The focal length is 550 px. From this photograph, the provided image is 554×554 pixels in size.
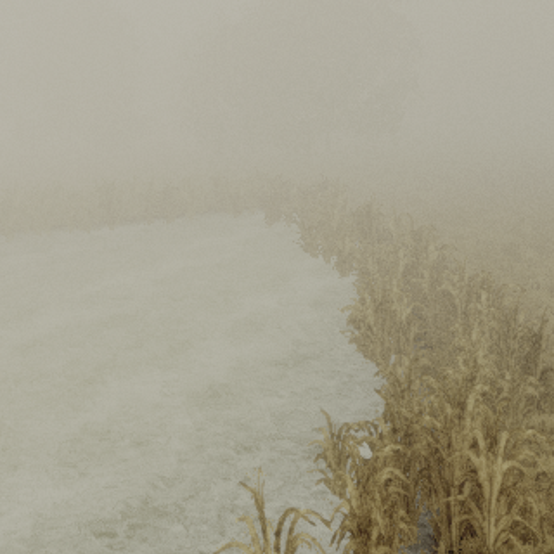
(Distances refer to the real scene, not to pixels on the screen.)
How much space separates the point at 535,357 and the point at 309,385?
4320 mm

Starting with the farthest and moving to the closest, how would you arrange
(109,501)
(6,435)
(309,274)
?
(309,274) → (6,435) → (109,501)

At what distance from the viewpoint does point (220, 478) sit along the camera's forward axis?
9.26 meters

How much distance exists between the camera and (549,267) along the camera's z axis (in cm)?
1595

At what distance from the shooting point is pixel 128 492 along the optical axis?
9.15 m

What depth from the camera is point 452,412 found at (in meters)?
6.89

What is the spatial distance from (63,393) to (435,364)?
7.59m

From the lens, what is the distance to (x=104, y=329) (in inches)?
596

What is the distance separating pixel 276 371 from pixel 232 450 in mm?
2736

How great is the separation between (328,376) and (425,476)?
479 cm

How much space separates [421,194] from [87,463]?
21.6 metres

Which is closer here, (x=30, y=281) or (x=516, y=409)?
(x=516, y=409)

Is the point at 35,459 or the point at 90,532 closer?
the point at 90,532

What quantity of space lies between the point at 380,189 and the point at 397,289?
19.3m

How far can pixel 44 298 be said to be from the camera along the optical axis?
56.5ft

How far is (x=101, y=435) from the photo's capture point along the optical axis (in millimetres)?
10687

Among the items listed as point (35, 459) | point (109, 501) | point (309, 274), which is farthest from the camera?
point (309, 274)

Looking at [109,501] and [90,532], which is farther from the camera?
[109,501]

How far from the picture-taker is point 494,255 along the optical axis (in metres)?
17.3
